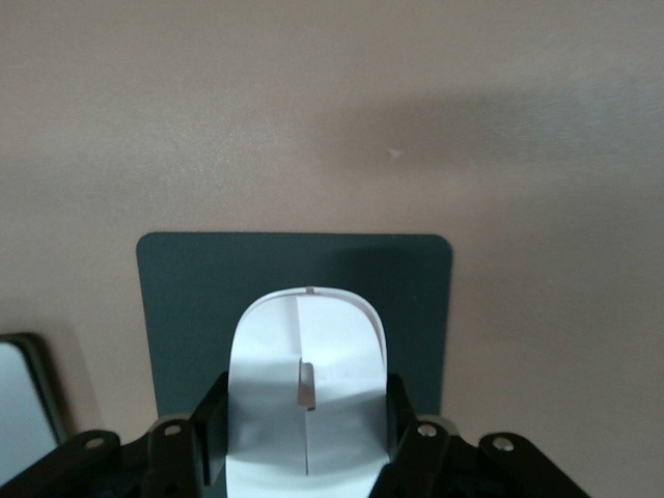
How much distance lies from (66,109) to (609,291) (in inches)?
11.25

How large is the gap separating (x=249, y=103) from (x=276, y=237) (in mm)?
65

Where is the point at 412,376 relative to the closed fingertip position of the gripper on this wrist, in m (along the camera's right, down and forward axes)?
(0.052, 0.005, 0.055)

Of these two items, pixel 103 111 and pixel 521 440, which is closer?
pixel 521 440

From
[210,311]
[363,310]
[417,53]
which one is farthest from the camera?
[210,311]

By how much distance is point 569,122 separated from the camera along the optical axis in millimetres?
185

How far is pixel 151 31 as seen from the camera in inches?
7.27

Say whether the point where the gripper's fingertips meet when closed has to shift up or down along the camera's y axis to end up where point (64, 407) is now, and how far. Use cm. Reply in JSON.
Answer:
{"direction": "down", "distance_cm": 2.9}

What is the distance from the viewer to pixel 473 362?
8.52 inches

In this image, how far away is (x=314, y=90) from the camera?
18.7 centimetres

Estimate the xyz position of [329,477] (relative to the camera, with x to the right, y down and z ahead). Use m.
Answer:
(-0.002, 0.078, 0.138)

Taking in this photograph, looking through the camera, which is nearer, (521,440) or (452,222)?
(521,440)

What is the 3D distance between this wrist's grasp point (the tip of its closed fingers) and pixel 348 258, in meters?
0.074

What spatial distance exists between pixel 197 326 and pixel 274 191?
85mm

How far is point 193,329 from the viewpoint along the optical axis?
8.61 inches

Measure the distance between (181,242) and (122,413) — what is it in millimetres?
114

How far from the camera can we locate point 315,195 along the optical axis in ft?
0.653

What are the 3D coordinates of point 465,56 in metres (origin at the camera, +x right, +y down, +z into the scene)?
(0.059, -0.089, 0.181)

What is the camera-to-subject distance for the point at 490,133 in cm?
18.8

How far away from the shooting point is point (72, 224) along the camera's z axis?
8.24 inches

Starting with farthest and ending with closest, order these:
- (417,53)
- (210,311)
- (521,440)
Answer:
(210,311) → (417,53) → (521,440)

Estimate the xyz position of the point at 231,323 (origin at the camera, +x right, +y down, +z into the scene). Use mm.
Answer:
(-56, 37, 216)

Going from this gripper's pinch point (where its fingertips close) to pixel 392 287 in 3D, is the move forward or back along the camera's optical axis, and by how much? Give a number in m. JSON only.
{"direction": "forward", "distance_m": 0.043}

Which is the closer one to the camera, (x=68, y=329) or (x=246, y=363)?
(x=246, y=363)

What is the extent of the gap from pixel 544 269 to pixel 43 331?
0.901ft

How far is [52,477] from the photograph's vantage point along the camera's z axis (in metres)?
0.092

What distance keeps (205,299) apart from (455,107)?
15.8 cm
